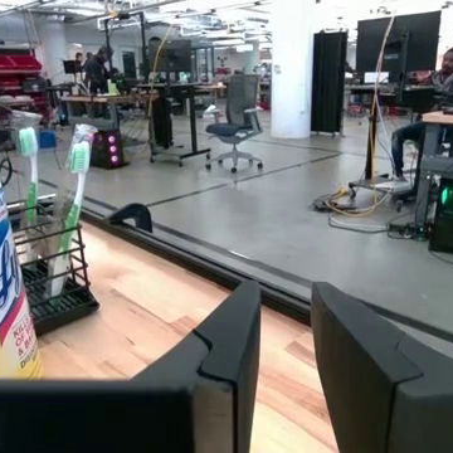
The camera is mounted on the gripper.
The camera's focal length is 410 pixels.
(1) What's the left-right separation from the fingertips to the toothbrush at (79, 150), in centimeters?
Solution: Close to 17.2 centimetres left.
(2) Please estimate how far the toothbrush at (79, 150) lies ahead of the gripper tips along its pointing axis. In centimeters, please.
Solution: Estimated 29.1 centimetres.
